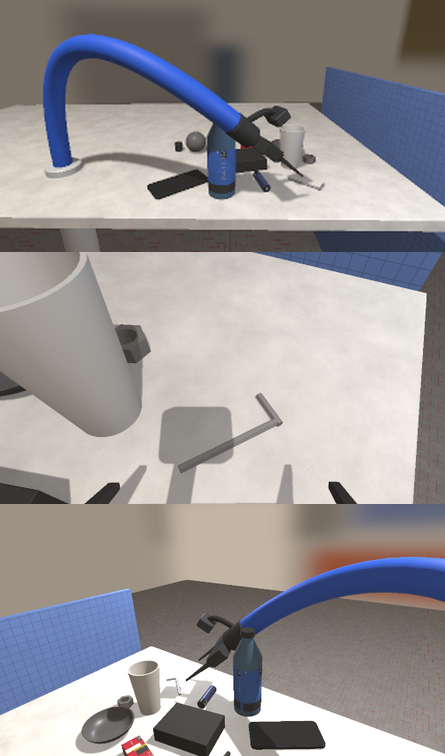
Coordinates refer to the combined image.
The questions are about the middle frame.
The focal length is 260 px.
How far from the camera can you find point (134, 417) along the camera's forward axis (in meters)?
0.20

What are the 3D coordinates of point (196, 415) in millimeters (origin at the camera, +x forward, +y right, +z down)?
(209, -20, 31)

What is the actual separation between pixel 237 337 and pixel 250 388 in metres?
0.06

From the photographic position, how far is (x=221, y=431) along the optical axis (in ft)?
0.65

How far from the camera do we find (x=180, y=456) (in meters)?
0.19

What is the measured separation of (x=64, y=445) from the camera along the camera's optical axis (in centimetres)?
19.9

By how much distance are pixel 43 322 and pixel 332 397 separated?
195mm

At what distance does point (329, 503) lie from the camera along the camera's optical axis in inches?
6.21

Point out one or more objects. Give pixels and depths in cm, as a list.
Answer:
- nut (136,347): 24.1 cm
- cup (37,331): 12.0 cm
- hex key (238,439): 18.6 cm

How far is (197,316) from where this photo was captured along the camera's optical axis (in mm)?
290

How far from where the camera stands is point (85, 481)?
7.08 inches

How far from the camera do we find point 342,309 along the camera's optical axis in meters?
0.29

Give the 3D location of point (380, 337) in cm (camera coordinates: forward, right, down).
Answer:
(25.6, 16.1, -4.0)

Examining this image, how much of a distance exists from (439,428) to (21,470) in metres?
1.45

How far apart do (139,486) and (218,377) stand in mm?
107
